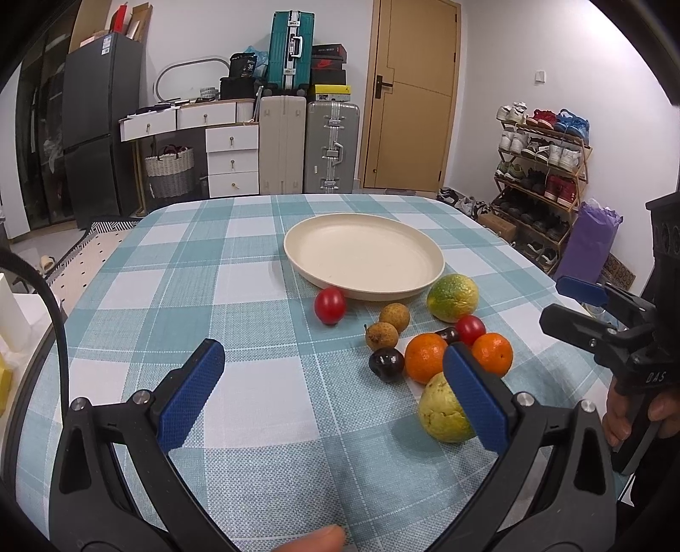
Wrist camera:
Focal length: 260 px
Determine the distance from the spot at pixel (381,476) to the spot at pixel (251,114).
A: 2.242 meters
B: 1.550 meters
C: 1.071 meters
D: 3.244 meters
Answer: A
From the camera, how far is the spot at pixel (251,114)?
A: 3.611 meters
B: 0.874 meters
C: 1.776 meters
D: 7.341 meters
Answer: C
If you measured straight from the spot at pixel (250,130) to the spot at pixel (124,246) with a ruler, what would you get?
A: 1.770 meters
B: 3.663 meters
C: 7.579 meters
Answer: A
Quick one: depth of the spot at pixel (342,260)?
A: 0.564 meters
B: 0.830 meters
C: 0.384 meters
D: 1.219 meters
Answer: C
